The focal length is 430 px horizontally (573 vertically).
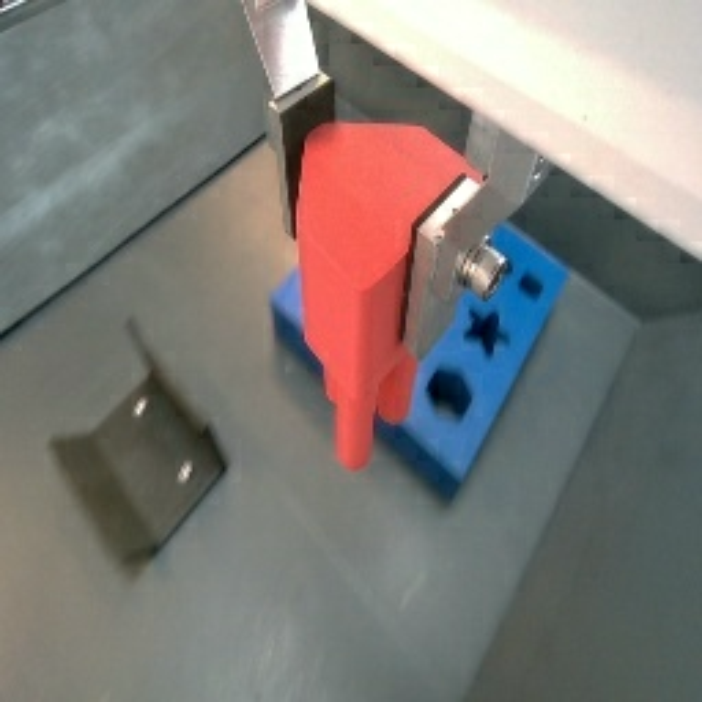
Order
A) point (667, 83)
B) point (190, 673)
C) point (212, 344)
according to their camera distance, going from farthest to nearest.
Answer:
point (212, 344) → point (190, 673) → point (667, 83)

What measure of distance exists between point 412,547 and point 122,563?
25.9cm

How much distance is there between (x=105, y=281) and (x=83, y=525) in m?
0.224

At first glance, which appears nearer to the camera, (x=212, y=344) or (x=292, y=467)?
(x=292, y=467)

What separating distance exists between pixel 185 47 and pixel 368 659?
0.583 m

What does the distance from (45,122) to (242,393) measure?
0.333 meters

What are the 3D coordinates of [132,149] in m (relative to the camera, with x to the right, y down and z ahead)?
(-0.263, -0.190, 0.532)

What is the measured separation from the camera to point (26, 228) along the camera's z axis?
47.9 cm

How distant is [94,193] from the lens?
0.512m

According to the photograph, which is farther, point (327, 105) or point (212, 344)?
point (212, 344)

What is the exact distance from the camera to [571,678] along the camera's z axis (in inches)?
11.53

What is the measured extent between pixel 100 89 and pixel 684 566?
2.207 ft

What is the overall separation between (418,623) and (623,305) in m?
0.367

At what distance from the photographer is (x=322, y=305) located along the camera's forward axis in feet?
0.427

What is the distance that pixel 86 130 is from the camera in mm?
507

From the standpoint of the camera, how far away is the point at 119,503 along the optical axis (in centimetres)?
38.1

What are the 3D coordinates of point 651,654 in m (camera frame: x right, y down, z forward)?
(0.198, 0.146, 0.273)

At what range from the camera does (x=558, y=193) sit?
50.0cm

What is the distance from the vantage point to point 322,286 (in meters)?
0.124

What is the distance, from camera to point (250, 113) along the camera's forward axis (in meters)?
0.612

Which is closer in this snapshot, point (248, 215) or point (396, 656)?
point (396, 656)

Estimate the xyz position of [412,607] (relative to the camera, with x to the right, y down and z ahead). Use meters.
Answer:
(0.060, 0.164, 0.364)

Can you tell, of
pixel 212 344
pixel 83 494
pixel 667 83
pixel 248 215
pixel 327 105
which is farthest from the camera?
pixel 248 215
